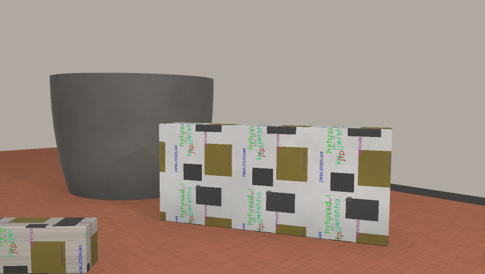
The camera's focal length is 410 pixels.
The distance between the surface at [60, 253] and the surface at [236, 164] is 15 cm.
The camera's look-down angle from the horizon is 5 degrees.
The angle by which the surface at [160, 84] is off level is 89 degrees.
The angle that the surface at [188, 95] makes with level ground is 88 degrees.
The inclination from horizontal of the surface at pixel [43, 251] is 90 degrees.
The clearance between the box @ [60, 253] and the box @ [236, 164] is 10 cm.
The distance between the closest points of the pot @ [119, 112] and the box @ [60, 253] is 17 cm.
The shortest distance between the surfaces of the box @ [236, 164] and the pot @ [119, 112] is 5 cm.
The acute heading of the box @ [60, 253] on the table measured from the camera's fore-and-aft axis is 88 degrees.
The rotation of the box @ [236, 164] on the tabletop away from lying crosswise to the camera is 20 degrees.
